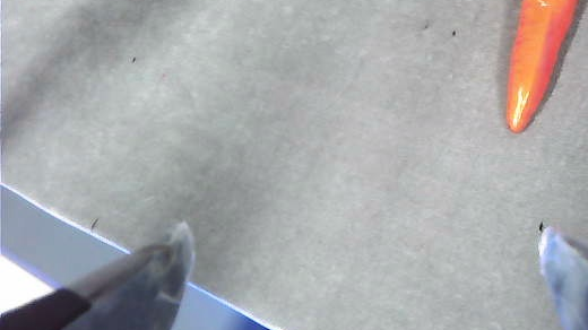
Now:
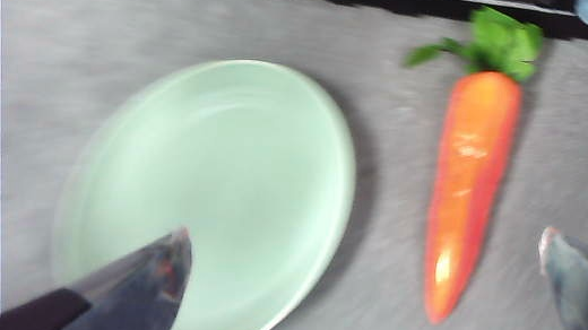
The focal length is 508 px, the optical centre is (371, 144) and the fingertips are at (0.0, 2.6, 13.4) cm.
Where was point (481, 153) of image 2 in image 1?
[555, 5]
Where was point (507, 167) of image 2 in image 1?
[571, 27]
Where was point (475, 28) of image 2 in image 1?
out of view
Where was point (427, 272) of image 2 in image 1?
[510, 96]
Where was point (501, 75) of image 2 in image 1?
out of view
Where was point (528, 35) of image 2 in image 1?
out of view
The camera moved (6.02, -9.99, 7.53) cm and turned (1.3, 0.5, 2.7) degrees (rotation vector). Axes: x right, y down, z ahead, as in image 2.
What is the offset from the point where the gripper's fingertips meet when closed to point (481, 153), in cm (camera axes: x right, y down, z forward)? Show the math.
In image 1: (555, 5)
Lens distortion: small
Without the rotation = (555, 5) rotated by (-1.3, -0.5, -2.7) degrees = (542, 9)
Disparity in y = 9 − 153 = -144 px
Pixels from centre = 9 − 144 = -135 px
Depth = (focal length × move down − pixels from centre × move ahead) ÷ disparity = (508 × (-9.99) − (-135) × 7.53) ÷ (-144) = (-5074.92 − (-1016.55)) ÷ (-144) = -4058.37 ÷ (-144) = 28.2 cm
Right of the camera = (x − centre x) × depth ÷ focal length = (481 − 371) × 28.2 ÷ 508 = 6.1 cm
Down from the camera = (y − centre y) × depth ÷ focal length = (153 − 144) × 28.2 ÷ 508 = 0.5 cm
Offset = (right, down, depth) − fingertips = (6.1, 0.5, 28.2) − (0.0, 2.6, 13.4) = (6.1, -2.1, 14.8) cm
Would the fingertips close on that exact spot? no
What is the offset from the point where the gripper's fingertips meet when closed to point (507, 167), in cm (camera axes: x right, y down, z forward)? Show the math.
In image 1: (571, 27)
Lens distortion: small
Without the rotation = (571, 27) rotated by (-1.3, -0.5, -2.7) degrees = (559, 30)
Disparity in y = 30 − 167 = -137 px
Pixels from centre = 30 − 144 = -114 px
Depth = (focal length × move down − pixels from centre × move ahead) ÷ disparity = (508 × (-9.99) − (-114) × 7.53) ÷ (-137) = (-5074.92 − (-858.42)) ÷ (-137) = -4216.5 ÷ (-137) = 30.8 cm
Right of the camera = (x − centre x) × depth ÷ focal length = (507 − 371) × 30.8 ÷ 508 = 8.2 cm
Down from the camera = (y − centre y) × depth ÷ focal length = (167 − 144) × 30.8 ÷ 508 = 1.4 cm
Offset = (right, down, depth) − fingertips = (8.2, 1.4, 30.8) − (0.0, 2.6, 13.4) = (8.2, -1.2, 17.4) cm
Would the fingertips close on that exact spot? no
